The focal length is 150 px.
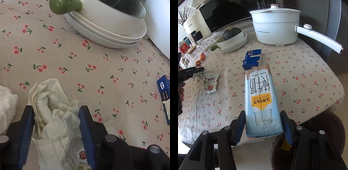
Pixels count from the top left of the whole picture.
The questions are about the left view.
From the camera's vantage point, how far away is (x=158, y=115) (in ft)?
0.773

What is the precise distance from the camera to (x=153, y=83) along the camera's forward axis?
0.888 feet

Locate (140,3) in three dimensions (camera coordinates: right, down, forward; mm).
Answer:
(117, -153, 254)

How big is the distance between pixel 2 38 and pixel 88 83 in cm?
14.0

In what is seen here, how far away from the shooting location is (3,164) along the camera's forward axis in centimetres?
6.0

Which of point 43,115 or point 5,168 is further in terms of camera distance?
point 43,115

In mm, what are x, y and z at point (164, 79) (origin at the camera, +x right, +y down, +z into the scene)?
(150, -7, 257)

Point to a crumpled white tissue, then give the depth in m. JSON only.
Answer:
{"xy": [55, 112], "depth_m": 0.116}

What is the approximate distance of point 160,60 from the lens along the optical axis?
0.328 metres

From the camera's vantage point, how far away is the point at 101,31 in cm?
21.3

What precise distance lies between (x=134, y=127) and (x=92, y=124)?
0.438ft

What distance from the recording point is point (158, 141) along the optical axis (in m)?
0.210

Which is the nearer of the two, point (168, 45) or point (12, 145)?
point (12, 145)

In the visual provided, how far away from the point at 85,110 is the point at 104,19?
0.148 metres

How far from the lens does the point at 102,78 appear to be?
8.84 inches

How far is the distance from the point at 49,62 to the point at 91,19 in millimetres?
89

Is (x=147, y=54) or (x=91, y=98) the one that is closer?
(x=91, y=98)

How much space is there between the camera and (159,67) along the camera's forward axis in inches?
12.13
